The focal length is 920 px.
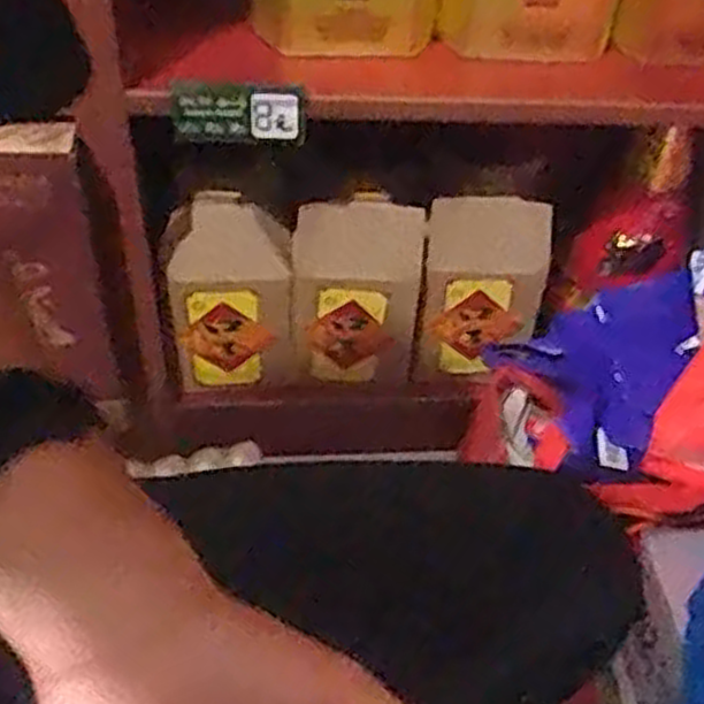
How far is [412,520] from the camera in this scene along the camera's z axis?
0.889 metres

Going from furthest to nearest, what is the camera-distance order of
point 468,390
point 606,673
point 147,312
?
point 468,390
point 147,312
point 606,673

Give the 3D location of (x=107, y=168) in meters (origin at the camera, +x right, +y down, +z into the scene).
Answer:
(-0.187, -0.142, 0.728)

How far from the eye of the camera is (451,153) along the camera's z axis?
2.805ft

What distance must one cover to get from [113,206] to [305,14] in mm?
215

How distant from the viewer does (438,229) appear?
0.854m

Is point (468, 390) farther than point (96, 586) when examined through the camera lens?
Yes

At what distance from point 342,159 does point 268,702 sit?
0.624 m

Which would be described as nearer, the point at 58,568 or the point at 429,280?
the point at 58,568

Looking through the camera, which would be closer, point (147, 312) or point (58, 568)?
point (58, 568)

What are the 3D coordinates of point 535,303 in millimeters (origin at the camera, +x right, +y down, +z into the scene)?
(183, -48, 900)

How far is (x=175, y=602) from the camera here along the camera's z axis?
294 millimetres

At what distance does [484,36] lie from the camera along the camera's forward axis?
2.435 feet

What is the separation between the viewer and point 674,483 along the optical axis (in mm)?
655

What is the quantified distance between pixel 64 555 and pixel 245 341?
0.607 m

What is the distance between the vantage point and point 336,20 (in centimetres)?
72.2

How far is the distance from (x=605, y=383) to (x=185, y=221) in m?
0.397

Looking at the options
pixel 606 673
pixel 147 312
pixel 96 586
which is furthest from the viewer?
pixel 147 312

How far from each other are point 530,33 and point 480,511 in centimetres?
42.6

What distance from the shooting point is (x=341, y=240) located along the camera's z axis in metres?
0.851

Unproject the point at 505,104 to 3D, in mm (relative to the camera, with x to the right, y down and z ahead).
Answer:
(121, -194, 715)

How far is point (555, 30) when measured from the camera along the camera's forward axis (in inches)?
29.02

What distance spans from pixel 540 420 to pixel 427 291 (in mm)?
178
